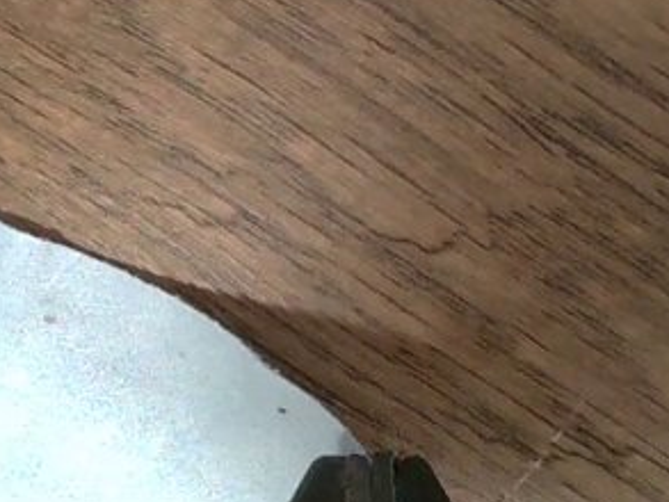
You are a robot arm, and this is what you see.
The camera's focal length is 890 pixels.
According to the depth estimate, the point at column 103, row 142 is 11 centimetres from the camera.
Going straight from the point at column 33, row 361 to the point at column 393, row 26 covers 6 centimetres.
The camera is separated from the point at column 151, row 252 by 11 centimetres.
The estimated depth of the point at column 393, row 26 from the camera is 10 centimetres.
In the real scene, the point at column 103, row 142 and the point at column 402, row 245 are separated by 4 centimetres, point to point.
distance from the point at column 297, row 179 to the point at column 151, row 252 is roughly 2 centimetres
